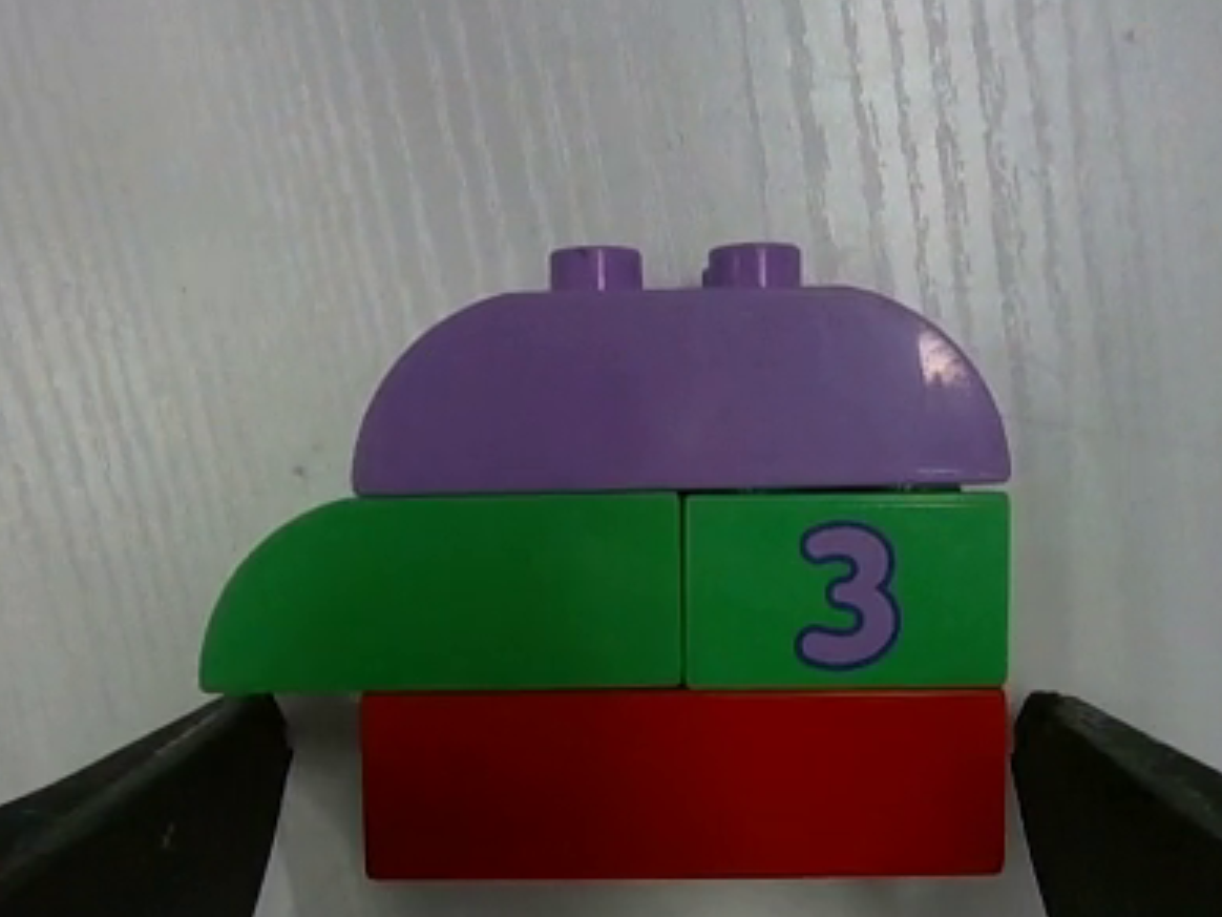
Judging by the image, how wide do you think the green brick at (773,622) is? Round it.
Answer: 2 cm
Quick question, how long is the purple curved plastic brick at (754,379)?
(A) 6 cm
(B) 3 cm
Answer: A
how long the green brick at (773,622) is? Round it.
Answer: 3 cm
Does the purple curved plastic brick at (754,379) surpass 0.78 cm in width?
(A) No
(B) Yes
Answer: B
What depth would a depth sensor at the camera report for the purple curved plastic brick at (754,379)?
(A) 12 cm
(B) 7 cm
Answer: A
